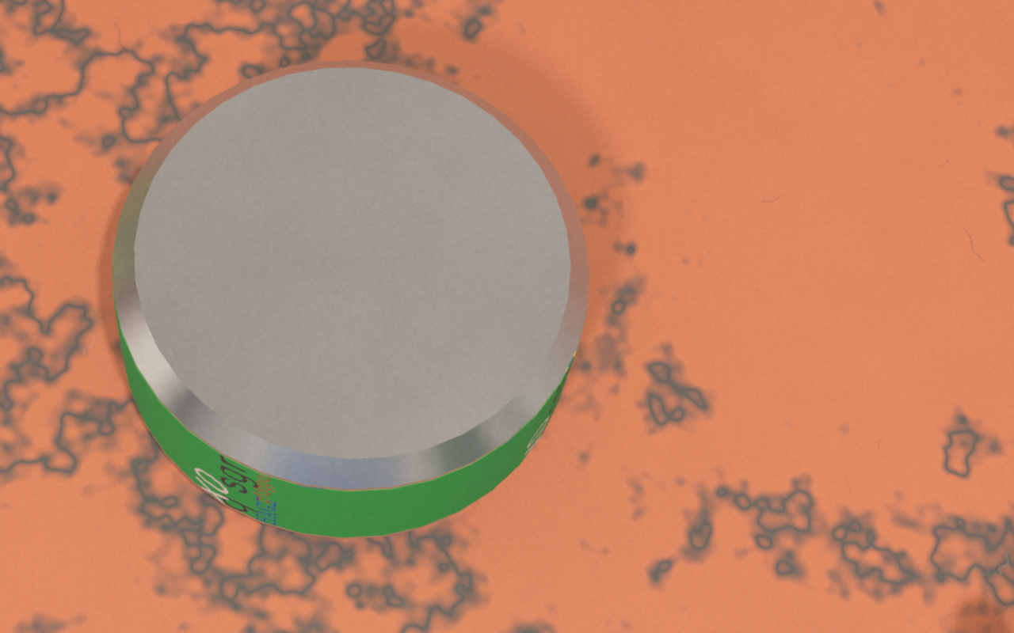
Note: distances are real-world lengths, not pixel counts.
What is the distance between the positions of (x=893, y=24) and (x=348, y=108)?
0.429 feet

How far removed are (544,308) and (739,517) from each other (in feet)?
0.197

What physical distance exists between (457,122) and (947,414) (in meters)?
0.113

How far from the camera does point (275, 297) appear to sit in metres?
0.353

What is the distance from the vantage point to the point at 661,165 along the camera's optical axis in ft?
1.356

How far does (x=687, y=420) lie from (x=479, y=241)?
0.059 meters

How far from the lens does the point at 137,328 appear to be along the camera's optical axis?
34.9 centimetres

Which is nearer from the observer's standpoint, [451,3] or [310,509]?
[310,509]

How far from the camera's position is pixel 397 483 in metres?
0.345

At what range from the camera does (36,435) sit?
1.229 feet

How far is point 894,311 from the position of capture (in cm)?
40.5

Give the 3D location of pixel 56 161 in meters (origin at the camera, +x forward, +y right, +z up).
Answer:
(0.398, -0.088, 0.031)

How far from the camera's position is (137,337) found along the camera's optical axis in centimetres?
34.9

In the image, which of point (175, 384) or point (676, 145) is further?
point (676, 145)

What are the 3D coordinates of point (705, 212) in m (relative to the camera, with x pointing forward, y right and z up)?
(0.410, 0.040, 0.021)

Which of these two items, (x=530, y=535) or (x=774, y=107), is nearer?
(x=530, y=535)

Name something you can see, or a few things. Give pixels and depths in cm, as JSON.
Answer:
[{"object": "can", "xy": [348, 297], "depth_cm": 35.5}]

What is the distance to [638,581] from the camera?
14.79 inches
